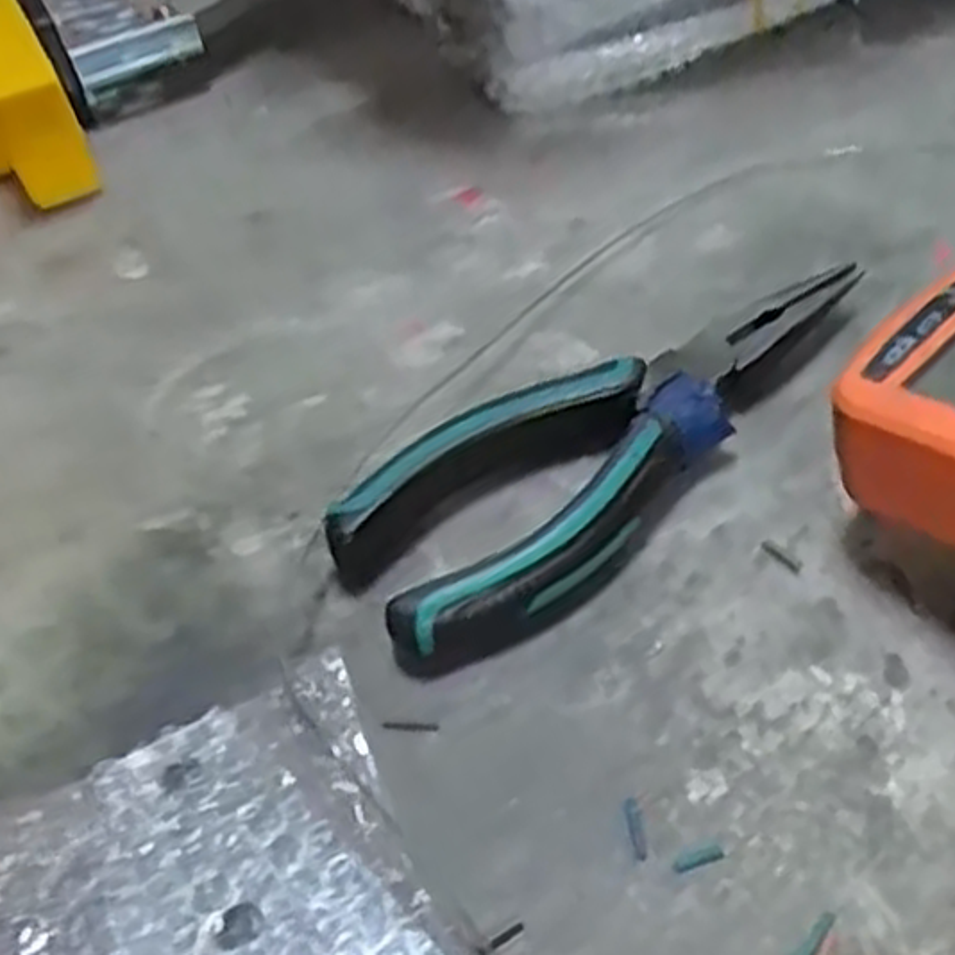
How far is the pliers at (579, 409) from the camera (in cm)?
31.0
